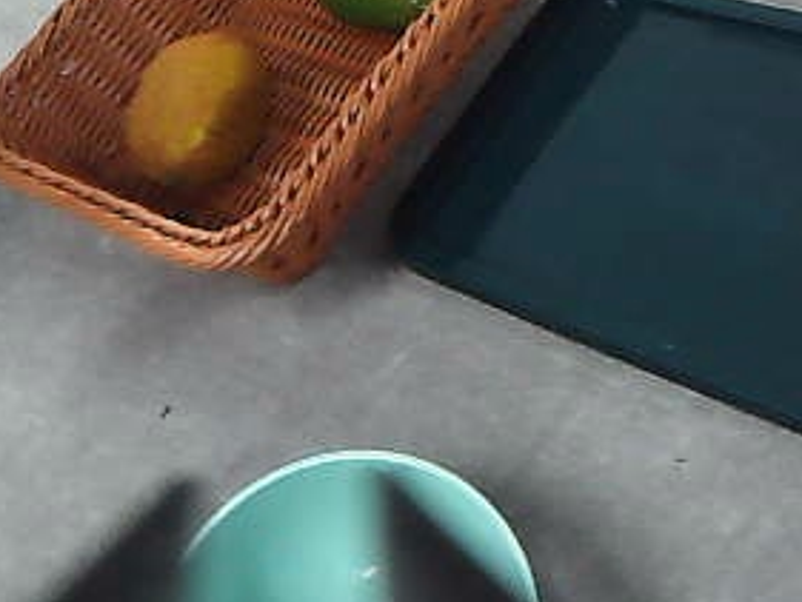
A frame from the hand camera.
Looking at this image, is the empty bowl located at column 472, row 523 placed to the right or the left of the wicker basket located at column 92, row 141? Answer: right
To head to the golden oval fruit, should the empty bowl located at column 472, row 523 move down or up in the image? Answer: up
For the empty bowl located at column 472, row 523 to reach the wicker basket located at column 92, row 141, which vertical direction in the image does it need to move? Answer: up
